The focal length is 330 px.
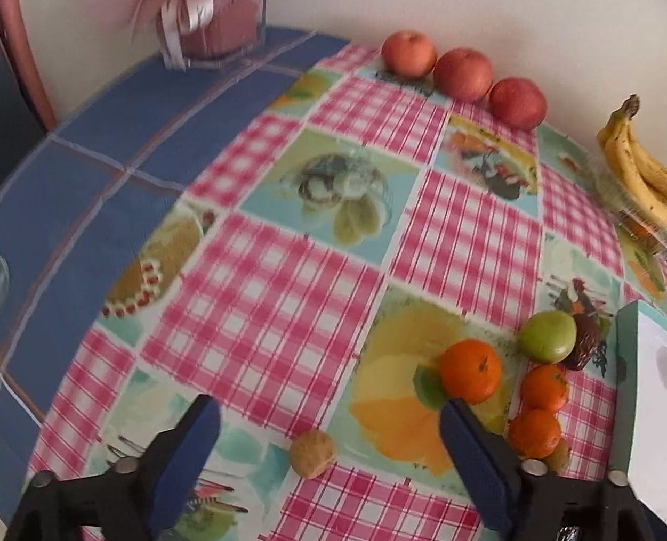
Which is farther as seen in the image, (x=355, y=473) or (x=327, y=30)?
(x=327, y=30)

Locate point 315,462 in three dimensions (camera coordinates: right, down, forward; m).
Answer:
(-0.009, 0.095, 0.142)

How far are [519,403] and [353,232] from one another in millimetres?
171

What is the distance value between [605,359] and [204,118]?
1.472 ft

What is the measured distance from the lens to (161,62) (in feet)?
1.208

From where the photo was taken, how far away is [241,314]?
0.651 feet

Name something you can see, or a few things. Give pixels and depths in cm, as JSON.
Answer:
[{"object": "small brown fruit", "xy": [312, 453], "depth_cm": 14.4}]

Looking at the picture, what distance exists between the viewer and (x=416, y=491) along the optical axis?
15.5 centimetres

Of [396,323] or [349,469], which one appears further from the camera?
[396,323]

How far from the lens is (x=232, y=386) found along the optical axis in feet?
0.576

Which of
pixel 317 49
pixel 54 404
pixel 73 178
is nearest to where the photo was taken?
pixel 54 404

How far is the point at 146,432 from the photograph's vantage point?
0.506ft

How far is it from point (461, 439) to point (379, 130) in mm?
285

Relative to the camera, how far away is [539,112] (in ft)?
1.037

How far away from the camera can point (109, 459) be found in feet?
0.459

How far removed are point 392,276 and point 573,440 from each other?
194 millimetres

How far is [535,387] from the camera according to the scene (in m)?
0.172

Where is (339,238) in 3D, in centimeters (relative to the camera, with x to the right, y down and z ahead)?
(0.4, -2.3, 23.3)
